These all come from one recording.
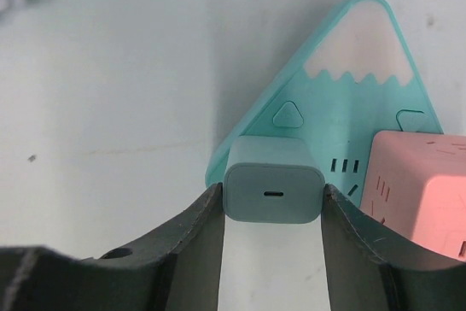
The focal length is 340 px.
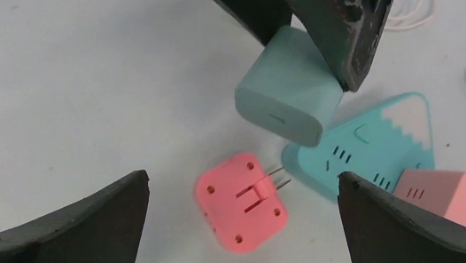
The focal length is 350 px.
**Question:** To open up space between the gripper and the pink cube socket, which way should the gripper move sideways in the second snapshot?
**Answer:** left

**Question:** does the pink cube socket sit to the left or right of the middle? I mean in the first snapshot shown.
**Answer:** right

